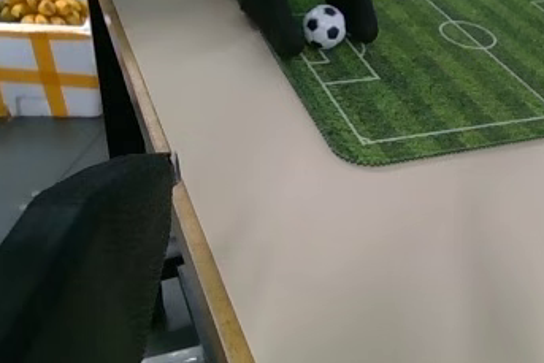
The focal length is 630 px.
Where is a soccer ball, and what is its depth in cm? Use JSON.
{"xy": [322, 24], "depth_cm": 32.8}
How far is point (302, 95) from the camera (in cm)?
29.4
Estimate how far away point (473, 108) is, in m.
0.304
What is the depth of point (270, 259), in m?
0.207
